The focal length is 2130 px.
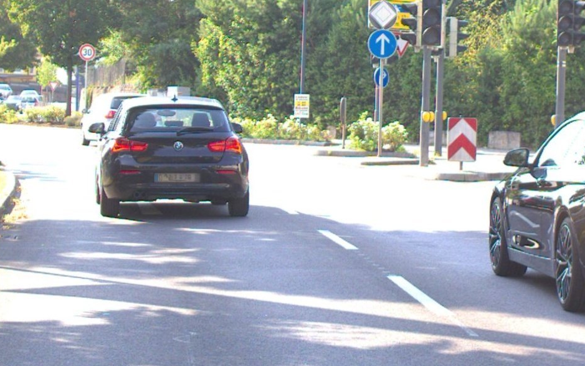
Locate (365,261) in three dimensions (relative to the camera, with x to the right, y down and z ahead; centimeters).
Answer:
(66, 70, 1924)

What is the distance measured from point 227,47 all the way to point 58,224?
49821mm

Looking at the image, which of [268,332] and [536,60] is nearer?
[268,332]

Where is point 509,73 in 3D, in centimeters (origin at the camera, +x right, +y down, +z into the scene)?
(635, -318, 6231)

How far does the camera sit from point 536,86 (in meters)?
61.6

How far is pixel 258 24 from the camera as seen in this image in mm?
71136

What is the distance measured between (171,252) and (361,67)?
153 feet

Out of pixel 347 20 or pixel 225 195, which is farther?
pixel 347 20

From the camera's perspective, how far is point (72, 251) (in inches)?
787

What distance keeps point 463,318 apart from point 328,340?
1617mm

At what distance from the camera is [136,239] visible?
21930 millimetres

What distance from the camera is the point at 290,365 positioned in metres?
12.1

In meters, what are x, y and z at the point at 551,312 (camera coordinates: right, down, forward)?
(1.80, 0.90, 14.89)

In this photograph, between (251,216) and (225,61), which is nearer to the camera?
(251,216)

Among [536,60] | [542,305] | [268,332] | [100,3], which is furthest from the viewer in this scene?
[100,3]

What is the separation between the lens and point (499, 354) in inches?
492

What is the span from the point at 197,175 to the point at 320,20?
4426 cm

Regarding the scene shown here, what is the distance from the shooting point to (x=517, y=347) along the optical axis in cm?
1284

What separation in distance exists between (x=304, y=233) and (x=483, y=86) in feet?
132

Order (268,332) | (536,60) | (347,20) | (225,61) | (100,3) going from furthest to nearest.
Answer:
(100,3) > (225,61) > (347,20) > (536,60) > (268,332)

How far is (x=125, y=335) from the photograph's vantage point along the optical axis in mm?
13375

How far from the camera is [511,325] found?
46.0 ft

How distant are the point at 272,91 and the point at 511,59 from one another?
1110cm
